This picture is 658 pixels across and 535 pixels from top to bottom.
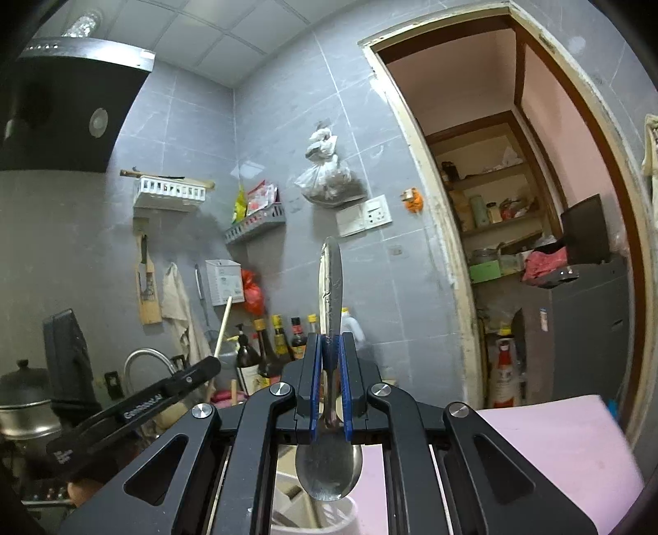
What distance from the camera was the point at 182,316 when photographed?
0.687 metres

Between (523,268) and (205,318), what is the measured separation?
1872 mm

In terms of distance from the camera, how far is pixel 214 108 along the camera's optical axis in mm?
1005

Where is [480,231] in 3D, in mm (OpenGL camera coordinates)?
(1150, 325, -1613)

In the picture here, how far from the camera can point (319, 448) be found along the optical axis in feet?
0.297

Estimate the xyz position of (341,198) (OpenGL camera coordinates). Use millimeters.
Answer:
(46, 227, -728)

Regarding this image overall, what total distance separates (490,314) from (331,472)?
6.451ft

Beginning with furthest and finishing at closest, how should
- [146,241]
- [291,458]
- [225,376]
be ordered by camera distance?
[225,376], [146,241], [291,458]

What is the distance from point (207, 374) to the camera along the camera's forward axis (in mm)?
192

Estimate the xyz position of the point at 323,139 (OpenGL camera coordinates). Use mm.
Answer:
(-11, 439, -739)

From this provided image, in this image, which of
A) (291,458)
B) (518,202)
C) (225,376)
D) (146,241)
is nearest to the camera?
(291,458)

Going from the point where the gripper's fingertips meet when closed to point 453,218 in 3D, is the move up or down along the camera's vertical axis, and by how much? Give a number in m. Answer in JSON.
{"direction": "up", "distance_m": 0.202}

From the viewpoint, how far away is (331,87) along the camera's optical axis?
2.576ft

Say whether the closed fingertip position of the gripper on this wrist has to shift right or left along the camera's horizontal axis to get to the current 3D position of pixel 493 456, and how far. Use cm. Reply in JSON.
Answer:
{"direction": "right", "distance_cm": 4.5}

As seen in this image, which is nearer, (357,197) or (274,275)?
(357,197)

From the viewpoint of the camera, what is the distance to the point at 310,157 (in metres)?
0.741

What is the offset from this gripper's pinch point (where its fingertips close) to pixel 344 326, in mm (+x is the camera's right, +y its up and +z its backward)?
(51, -113, -589)

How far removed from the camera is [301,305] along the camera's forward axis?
0.896 m

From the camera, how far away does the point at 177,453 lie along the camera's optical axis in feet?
0.162

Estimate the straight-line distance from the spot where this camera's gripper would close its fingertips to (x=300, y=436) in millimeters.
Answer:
67

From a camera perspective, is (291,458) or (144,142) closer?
(291,458)

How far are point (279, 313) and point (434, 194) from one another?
686 millimetres

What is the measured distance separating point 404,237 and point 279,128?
708 millimetres

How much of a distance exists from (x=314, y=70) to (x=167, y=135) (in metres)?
0.677

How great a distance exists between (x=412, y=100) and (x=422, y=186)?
1.604 meters

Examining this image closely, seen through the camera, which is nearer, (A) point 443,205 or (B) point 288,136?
(A) point 443,205

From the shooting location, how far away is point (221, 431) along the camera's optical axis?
63 mm
